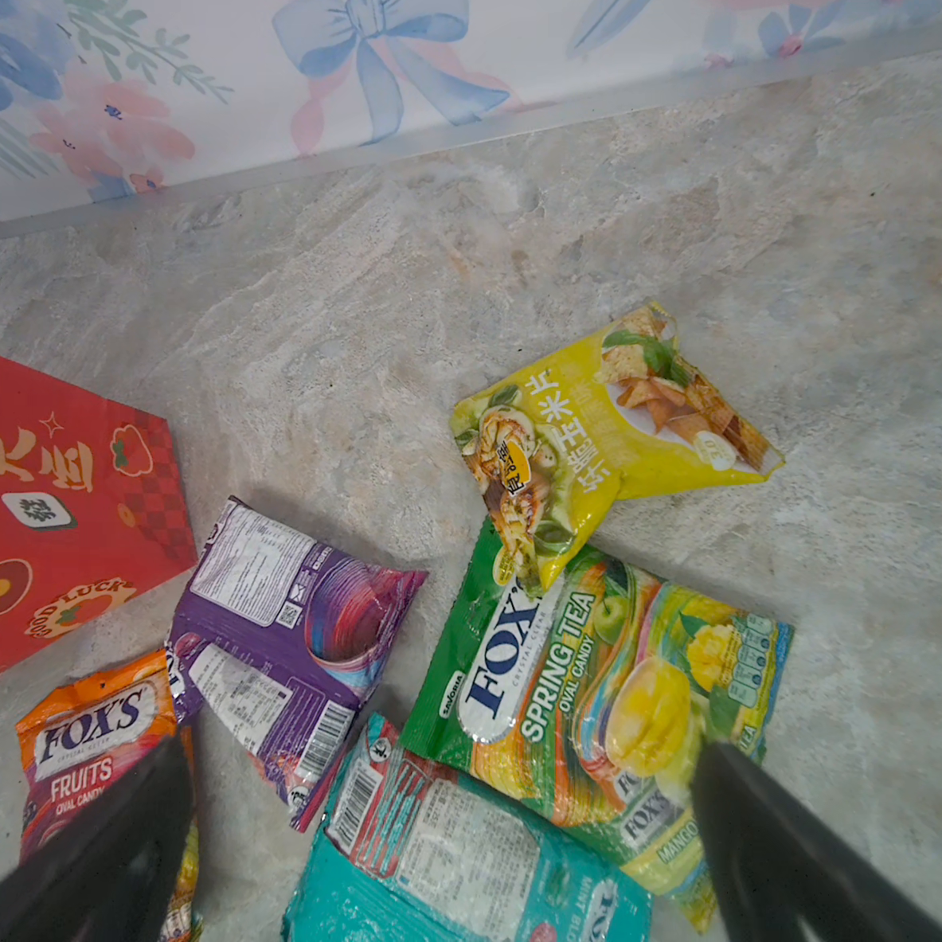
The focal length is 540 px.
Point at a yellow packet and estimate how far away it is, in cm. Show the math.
Position in the image: (607, 434)
Opposite edges: (486, 501), (716, 387)
Apparent size = √((716 − 486)² + (501 − 387)²) = 257 px
Actual size ≈ 13.3 cm
Distance from the camera = focal length × actual size ÷ apparent size = 540 × 13.3 ÷ 257 = 27.9 cm
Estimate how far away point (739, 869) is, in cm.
8.5
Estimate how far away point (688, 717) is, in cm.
24.9
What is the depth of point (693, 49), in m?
0.390
